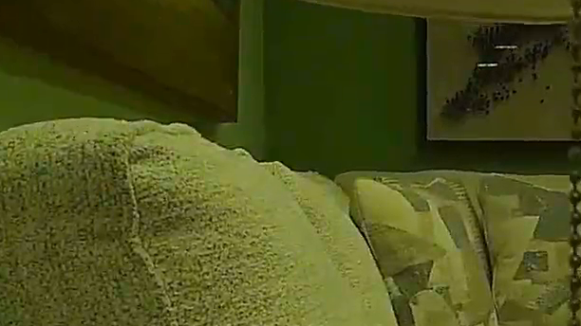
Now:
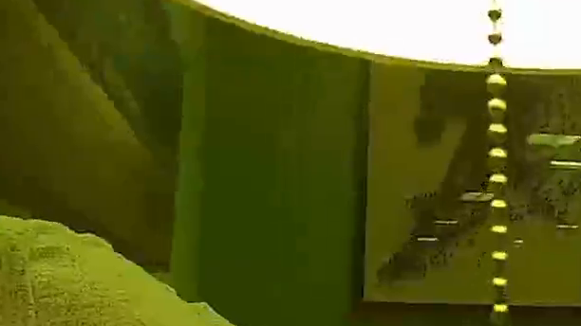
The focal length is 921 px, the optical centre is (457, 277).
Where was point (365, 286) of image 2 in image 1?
[430, 125]
